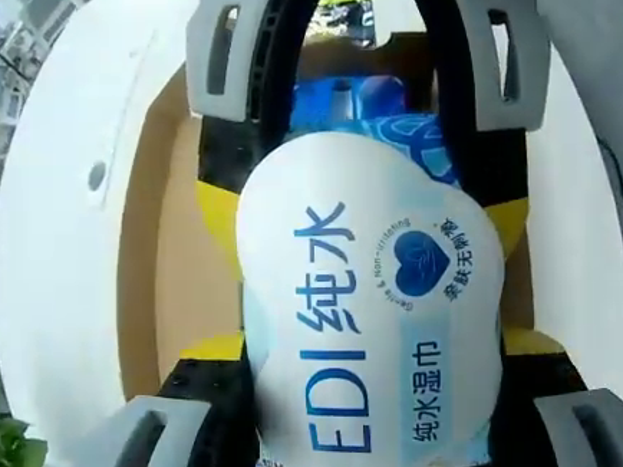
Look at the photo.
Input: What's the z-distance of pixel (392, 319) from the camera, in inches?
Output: Roughly 2.8 inches from the viewpoint.
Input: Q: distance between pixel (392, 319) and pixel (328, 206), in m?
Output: Approximately 0.033 metres.
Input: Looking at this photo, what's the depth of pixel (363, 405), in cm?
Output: Roughly 7.0 centimetres from the viewpoint.
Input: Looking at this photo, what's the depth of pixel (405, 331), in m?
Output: I'd estimate 0.071 metres.
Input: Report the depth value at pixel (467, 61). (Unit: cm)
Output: I'd estimate 5.9 centimetres.
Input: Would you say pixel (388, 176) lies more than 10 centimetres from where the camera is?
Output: Nope.
